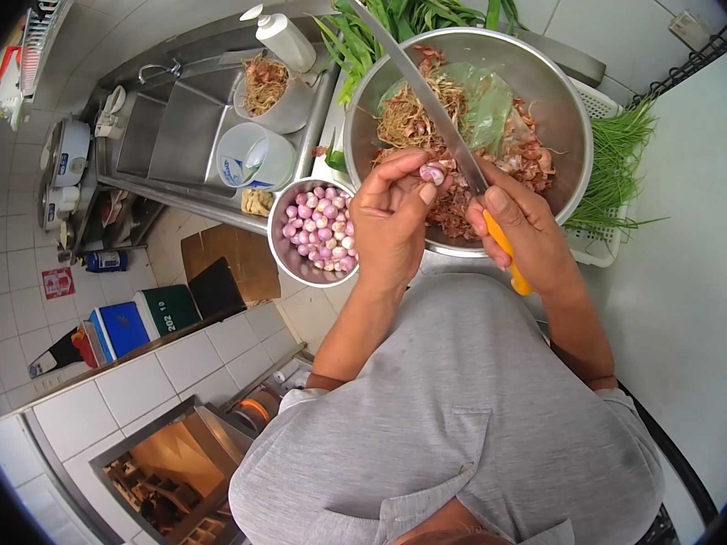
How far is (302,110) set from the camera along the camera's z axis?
566mm

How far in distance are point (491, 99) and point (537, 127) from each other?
130mm

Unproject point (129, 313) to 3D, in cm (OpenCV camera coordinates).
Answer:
(-159.0, 30.2, 137.7)

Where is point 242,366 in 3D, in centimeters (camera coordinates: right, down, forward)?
(-57.1, 44.3, 117.4)

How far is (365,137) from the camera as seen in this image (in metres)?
0.416

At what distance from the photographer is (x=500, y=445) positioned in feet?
0.550

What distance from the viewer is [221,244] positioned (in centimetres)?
168.7

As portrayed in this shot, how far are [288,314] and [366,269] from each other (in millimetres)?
1410

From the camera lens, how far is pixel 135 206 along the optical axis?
154.2 centimetres

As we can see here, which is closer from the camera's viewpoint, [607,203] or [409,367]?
[409,367]

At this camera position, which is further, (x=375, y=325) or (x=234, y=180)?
(x=234, y=180)

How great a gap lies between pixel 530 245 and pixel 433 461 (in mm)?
185

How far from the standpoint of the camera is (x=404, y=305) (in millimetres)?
406

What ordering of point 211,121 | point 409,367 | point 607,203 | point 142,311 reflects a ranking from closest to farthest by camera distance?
point 409,367 → point 607,203 → point 211,121 → point 142,311

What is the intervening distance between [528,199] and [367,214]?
148 mm

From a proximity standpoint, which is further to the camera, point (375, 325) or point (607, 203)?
point (607, 203)

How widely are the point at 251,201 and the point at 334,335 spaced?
18.13 inches

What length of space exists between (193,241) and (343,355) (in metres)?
1.887

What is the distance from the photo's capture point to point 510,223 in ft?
0.631

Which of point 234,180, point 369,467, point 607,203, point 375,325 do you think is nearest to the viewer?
point 369,467

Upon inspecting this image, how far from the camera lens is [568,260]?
7.53 inches

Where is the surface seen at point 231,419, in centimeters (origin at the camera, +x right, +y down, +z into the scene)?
(-51.1, 57.3, 88.4)

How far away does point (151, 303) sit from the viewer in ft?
4.750
